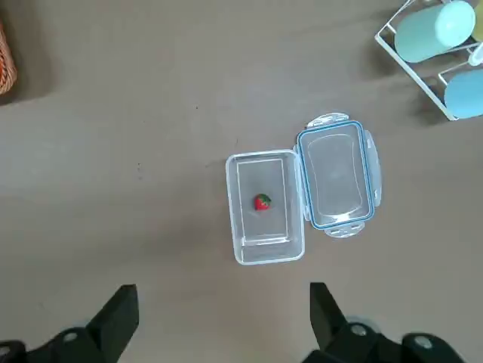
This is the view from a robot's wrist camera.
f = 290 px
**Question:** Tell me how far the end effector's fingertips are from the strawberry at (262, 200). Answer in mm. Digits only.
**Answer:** 403

